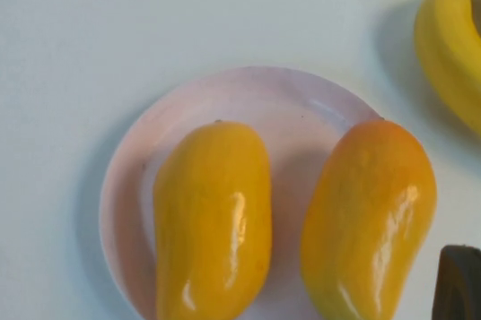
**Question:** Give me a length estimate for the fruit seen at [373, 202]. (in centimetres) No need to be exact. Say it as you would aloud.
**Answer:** Eleven centimetres.

